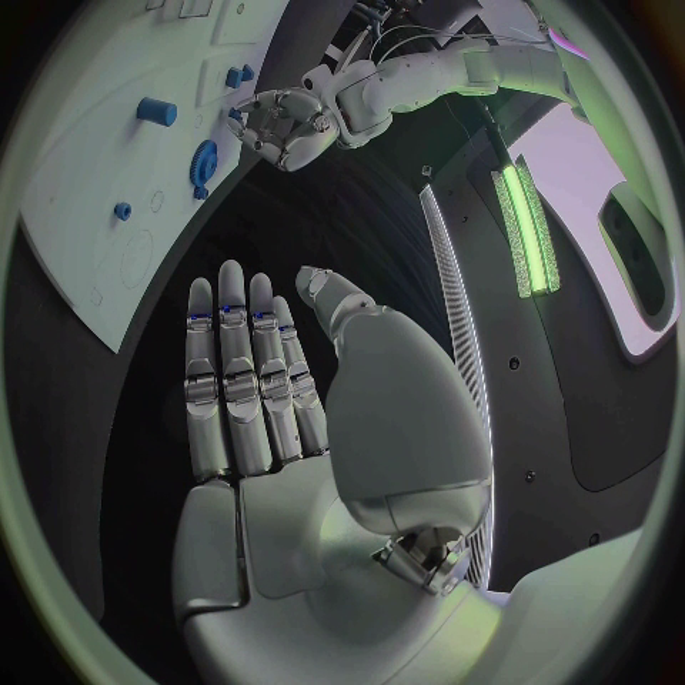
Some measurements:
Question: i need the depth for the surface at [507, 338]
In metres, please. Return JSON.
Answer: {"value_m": 1.44}

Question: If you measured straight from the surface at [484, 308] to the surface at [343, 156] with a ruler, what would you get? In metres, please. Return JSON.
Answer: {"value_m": 1.95}

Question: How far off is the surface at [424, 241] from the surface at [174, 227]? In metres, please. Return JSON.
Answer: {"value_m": 2.69}

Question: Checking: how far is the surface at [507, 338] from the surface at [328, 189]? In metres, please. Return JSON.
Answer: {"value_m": 1.95}

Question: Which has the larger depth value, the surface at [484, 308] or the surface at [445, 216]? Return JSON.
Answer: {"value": "surface at [445, 216]"}

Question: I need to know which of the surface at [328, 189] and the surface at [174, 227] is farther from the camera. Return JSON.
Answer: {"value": "surface at [328, 189]"}

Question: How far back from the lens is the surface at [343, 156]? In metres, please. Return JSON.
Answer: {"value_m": 1.55}

